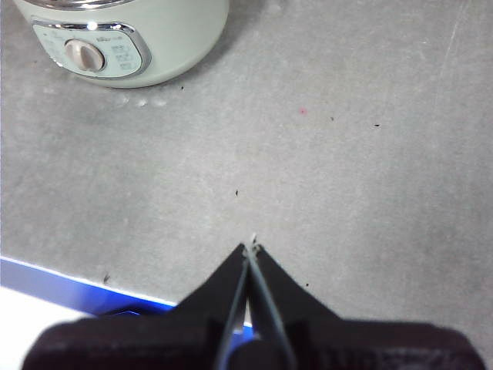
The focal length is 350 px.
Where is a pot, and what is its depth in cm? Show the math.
Pixel: (139, 38)
Endpoints: (41, 44), (215, 44)
Apparent size = 215 − 41 = 174 px
Actual size ≈ 19.2 cm
Distance = focal length × actual size ÷ apparent size = 350 × 19.2 ÷ 174 = 38.6 cm
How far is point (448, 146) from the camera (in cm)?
39.7
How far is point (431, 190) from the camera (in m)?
0.378
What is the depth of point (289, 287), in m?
0.095
